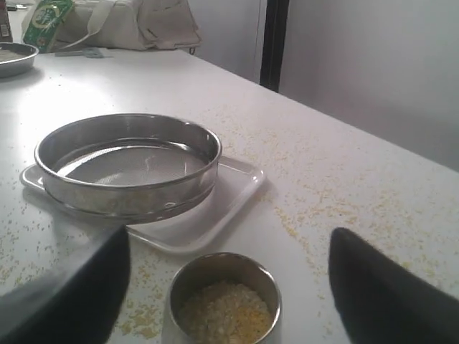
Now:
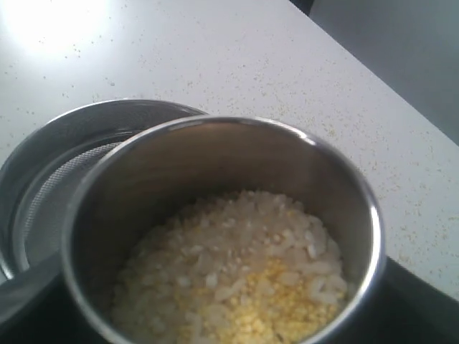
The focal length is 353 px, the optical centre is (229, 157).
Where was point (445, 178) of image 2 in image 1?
[363, 158]
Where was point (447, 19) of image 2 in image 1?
[376, 84]
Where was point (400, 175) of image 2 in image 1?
[327, 158]
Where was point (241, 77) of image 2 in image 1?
[209, 116]
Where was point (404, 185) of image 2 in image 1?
[330, 162]
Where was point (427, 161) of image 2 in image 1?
[349, 151]
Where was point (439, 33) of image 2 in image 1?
[374, 95]
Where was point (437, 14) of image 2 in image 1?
[368, 82]
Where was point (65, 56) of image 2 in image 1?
[82, 112]
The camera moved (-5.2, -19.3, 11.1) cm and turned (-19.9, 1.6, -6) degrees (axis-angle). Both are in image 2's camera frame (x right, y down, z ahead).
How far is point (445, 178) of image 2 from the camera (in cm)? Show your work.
In image 1: (363, 158)
Lens distortion: small
With the camera's turn undone = (363, 158) rotated by (19.9, -1.6, 6) degrees = (364, 46)
Shift in y = 46 - 178 = -132 px
Pixels from centre = 46 - 157 = -111 px
Depth = (focal length × move down - pixels from centre × move ahead) / shift = (353 × (-19.3) - (-111) × 11.1) / (-132) = (-6812.9 - (-1232.1)) / (-132) = -5580.8 / (-132) = 42.3 cm
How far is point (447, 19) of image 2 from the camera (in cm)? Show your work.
In image 1: (376, 84)
Lens distortion: small
With the camera's turn undone = (376, 84) rotated by (19.9, -1.6, 6) degrees = (399, -39)
Shift in y = -39 - 19 = -58 px
Pixels from centre = -39 - 157 = -196 px
Depth = (focal length × move down - pixels from centre × move ahead) / shift = (353 × (-19.3) - (-196) × 11.1) / (-58) = (-6812.9 - (-2175.6)) / (-58) = -4637.3 / (-58) = 80.0 cm
